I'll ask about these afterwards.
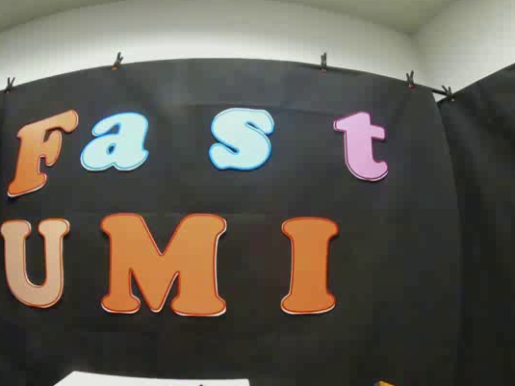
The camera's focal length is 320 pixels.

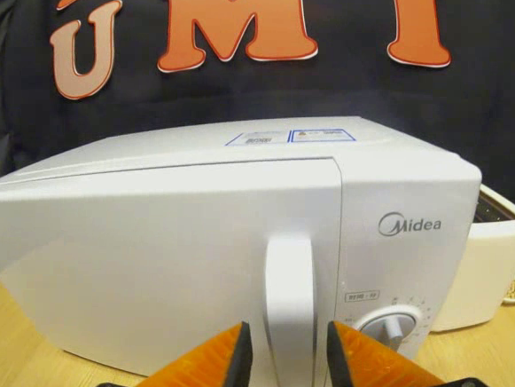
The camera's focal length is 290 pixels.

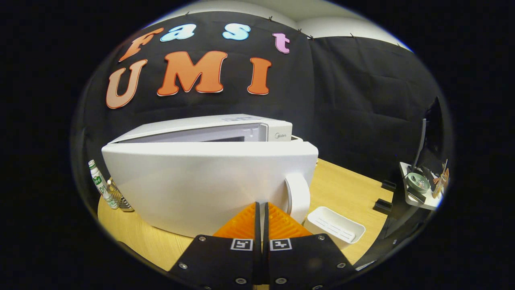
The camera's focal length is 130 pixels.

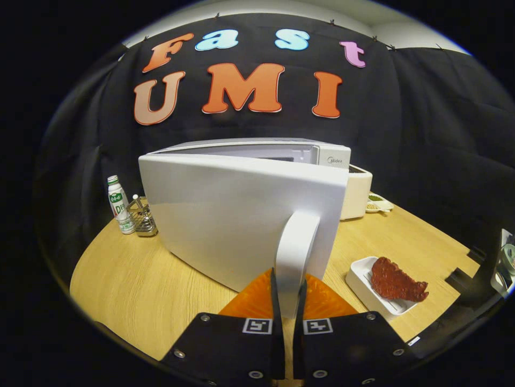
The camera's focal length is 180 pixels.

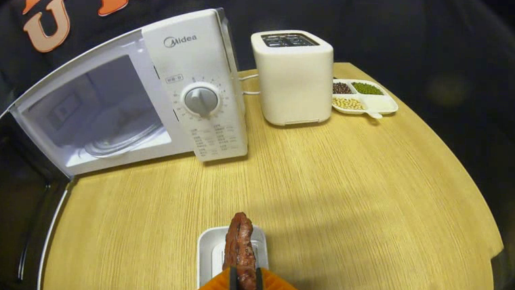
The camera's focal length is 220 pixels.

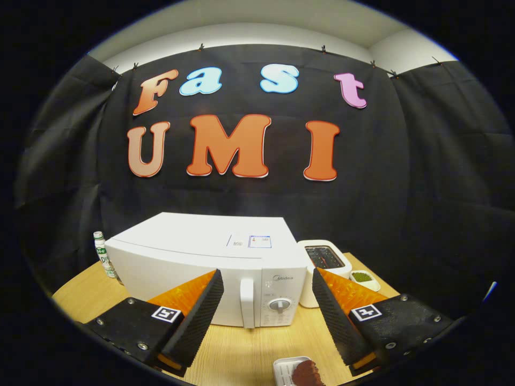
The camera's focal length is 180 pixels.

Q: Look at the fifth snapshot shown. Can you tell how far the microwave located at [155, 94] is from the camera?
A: ~26.9 centimetres
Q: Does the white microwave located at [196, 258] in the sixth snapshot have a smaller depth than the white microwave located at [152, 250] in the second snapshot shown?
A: no
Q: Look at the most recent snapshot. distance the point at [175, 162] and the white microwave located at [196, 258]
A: ~56.9 centimetres
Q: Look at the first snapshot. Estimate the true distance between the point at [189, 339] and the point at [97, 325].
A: ~25.6 centimetres
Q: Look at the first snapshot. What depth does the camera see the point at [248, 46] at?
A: ~113.4 centimetres
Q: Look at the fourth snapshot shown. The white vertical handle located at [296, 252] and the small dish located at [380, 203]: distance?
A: ~59.1 centimetres
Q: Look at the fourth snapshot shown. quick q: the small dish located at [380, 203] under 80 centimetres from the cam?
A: yes
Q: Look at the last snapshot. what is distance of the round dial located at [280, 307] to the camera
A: ~24.6 centimetres
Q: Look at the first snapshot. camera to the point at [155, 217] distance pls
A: ~78.1 centimetres
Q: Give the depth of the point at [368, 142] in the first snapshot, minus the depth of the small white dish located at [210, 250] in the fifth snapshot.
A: 71.1 centimetres
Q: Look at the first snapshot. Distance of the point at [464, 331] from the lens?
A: ~72.2 centimetres
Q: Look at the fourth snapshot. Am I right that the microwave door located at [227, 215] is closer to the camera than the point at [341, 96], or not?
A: yes
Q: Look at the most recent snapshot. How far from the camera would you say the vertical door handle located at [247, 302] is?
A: ~23.7 centimetres
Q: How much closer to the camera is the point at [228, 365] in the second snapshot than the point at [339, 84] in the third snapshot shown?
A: 66.6 centimetres
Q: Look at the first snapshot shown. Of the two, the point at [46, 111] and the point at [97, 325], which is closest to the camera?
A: the point at [97, 325]
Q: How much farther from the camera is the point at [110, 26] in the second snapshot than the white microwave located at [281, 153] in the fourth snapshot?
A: 20.2 centimetres
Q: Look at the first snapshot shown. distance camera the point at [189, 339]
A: ~69.3 centimetres
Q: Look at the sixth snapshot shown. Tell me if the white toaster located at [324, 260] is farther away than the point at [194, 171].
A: no
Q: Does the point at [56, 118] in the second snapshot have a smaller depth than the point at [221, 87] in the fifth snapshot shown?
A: no
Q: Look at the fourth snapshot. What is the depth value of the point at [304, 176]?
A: ~11.2 centimetres
